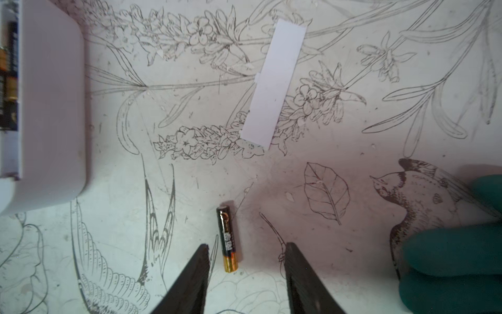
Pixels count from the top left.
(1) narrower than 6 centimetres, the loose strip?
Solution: Yes.
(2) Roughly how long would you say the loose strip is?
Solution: About 9.6 centimetres.
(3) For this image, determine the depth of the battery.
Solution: About 12.9 centimetres.
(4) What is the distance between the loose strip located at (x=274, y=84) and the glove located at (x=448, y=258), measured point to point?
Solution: About 16.3 centimetres.
